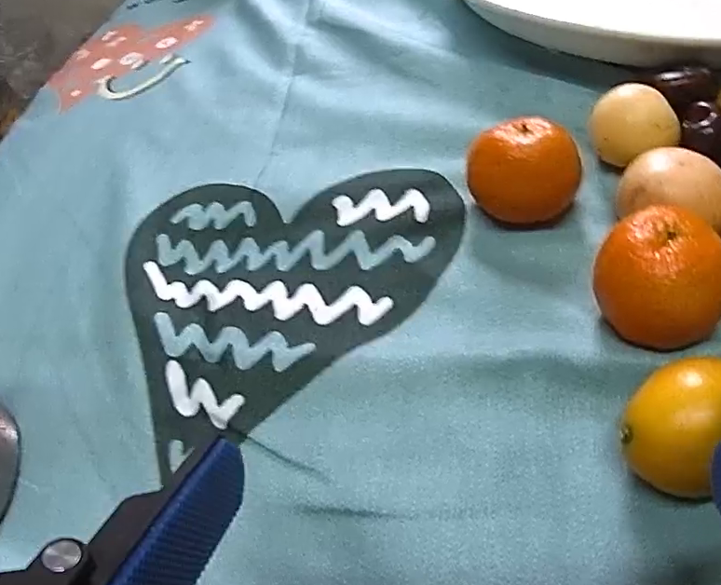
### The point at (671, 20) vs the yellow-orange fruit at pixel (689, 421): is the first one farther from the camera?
yep

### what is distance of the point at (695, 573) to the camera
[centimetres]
11.9

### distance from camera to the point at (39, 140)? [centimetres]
35.2

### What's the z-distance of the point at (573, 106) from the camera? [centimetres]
25.5

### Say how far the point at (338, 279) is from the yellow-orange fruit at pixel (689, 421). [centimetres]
13.4

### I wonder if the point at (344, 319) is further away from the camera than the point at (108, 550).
yep

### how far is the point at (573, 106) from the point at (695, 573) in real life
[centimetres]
21.7

